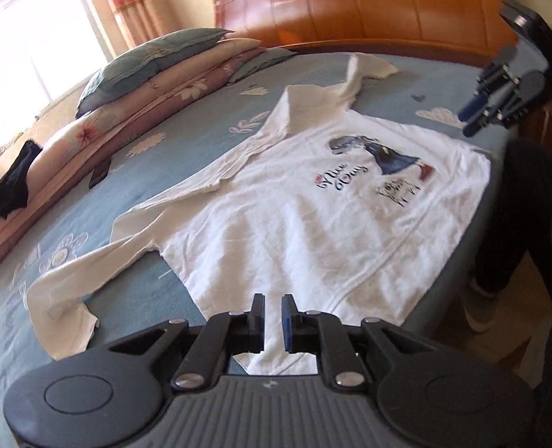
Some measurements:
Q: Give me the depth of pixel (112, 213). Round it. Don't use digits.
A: fifty-one centimetres
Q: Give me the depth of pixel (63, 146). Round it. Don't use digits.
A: seventy-three centimetres
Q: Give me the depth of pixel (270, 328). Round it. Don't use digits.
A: twenty-four centimetres
